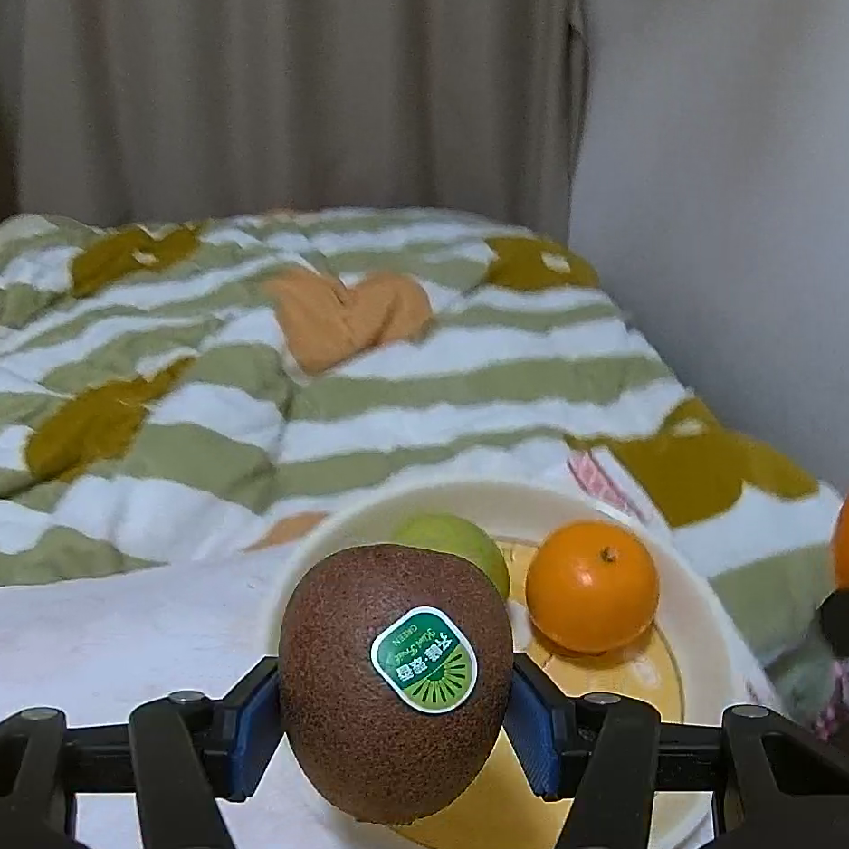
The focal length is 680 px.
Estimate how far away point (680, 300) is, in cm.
97.2
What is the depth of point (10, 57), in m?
0.833
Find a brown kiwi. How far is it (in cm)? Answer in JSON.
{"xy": [388, 750], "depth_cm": 12.2}
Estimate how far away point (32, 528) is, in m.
0.578
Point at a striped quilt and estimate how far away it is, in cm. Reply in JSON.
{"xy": [57, 404], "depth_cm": 69.1}
